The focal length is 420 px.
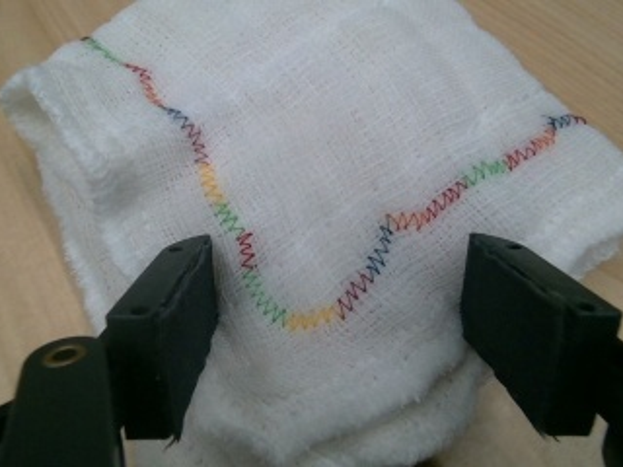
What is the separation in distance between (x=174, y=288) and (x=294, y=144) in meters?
0.05

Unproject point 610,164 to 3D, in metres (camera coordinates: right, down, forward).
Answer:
(0.073, -0.017, 0.104)

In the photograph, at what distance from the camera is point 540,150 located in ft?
0.33

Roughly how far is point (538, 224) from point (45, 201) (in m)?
0.13

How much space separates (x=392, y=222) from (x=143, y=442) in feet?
0.23

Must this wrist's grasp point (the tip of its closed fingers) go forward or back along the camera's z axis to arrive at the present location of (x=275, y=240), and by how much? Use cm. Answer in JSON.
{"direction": "back", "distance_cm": 2.0}

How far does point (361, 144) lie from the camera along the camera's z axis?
9.8cm

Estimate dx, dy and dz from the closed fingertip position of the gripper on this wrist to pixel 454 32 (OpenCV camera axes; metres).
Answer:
(0.032, -0.061, 0.002)

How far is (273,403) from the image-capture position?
0.08 m

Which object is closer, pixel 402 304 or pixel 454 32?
pixel 402 304

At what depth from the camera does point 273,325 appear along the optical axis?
0.09 metres

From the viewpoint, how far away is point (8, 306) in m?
0.11

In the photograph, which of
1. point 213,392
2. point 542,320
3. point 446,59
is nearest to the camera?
point 542,320

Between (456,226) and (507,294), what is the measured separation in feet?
0.07

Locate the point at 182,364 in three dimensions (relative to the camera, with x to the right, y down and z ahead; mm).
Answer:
(-21, 21, 67)

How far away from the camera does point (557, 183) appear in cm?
10.0

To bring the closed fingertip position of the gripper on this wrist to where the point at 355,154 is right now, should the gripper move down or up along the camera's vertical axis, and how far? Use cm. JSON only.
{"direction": "up", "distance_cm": 2.5}

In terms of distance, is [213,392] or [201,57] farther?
[201,57]

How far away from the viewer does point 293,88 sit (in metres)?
0.10

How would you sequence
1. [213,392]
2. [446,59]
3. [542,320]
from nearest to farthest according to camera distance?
[542,320], [213,392], [446,59]

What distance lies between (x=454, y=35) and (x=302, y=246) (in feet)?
0.23

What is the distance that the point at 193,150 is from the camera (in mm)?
98

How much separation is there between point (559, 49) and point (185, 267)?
0.16 meters

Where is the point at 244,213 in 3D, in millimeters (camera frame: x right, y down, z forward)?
(-15, -5, 93)

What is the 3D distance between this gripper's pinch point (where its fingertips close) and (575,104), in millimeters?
105

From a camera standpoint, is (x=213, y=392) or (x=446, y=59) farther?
(x=446, y=59)

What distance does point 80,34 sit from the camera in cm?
15.6
